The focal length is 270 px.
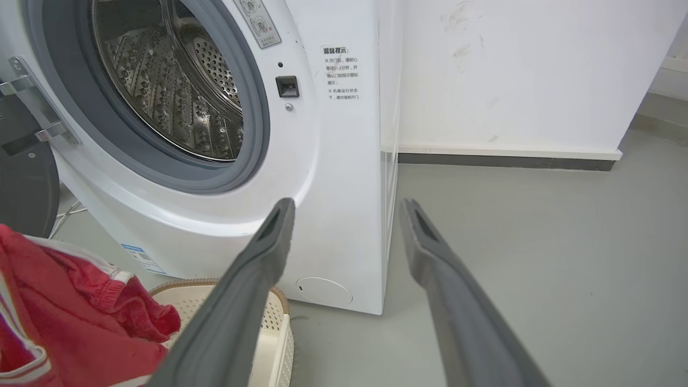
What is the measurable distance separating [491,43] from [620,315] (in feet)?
2.289

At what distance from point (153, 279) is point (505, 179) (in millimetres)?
1087

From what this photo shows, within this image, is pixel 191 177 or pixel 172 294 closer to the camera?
pixel 191 177

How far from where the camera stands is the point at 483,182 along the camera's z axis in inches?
34.03

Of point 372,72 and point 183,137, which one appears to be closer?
point 372,72

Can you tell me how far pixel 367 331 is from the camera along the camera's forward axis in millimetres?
545

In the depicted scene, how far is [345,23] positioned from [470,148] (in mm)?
792

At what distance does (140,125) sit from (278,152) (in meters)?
0.326

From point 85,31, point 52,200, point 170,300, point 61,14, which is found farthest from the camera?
point 170,300

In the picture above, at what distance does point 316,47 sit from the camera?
0.237 meters

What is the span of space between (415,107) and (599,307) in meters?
0.680

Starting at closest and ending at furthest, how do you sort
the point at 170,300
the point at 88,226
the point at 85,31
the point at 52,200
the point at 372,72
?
the point at 372,72
the point at 85,31
the point at 52,200
the point at 170,300
the point at 88,226

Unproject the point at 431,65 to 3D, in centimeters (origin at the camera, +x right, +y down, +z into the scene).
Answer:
(25.9, -36.6, 77.2)

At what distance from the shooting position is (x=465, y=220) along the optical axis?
75.2 centimetres

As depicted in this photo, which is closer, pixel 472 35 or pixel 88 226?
pixel 472 35

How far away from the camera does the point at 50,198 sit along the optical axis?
0.418 m

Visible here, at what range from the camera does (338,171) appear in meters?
0.322

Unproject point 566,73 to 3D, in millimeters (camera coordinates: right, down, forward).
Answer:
(611, -318, 699)

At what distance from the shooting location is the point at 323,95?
26.4 centimetres

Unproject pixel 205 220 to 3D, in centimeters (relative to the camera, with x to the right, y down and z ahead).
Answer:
(-25.4, 5.7, 48.8)

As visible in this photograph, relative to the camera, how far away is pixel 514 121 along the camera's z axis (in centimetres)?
80.9

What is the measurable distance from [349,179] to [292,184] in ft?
0.313

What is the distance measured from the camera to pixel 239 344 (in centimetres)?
6.2
